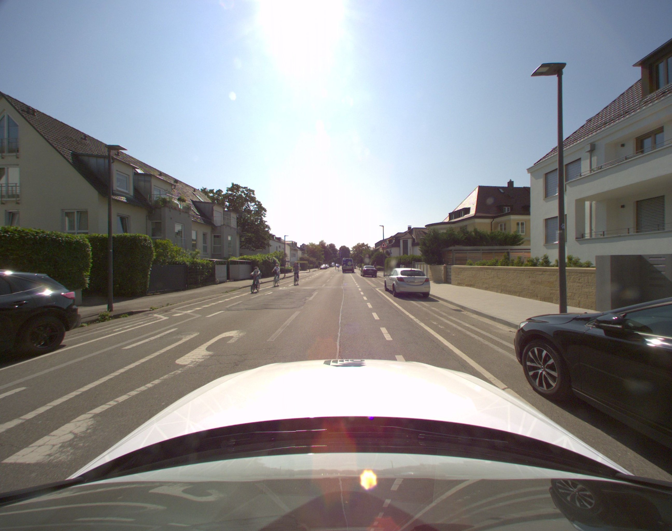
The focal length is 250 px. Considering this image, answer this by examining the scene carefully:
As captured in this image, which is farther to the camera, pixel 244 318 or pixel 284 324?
pixel 244 318

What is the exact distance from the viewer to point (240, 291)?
52.6 ft

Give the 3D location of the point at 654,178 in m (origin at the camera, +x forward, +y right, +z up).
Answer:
(9.69, 12.11, 3.25)

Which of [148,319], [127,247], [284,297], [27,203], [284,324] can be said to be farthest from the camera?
[27,203]

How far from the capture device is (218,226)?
29480mm

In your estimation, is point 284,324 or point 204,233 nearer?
point 284,324

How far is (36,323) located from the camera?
15.2ft

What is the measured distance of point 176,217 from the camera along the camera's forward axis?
21.2 meters

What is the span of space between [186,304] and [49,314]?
19.8 ft

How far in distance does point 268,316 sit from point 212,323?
1483 millimetres

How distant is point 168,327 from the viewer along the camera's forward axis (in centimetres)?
651

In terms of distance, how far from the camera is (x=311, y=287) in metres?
16.4

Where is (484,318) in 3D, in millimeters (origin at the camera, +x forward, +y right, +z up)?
(7548, 4309, -1596)

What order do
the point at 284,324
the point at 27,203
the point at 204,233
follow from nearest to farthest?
1. the point at 284,324
2. the point at 27,203
3. the point at 204,233

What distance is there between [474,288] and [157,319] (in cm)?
1422

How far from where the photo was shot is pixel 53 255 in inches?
354

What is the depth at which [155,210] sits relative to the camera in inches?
785

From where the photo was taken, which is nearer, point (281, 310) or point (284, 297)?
point (281, 310)

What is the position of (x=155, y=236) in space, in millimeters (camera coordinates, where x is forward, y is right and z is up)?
(20106, -14834, 2202)

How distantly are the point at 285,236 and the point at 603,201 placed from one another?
105 feet

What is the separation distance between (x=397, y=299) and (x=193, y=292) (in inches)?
483

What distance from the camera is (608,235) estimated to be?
1270cm

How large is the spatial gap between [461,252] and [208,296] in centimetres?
1719
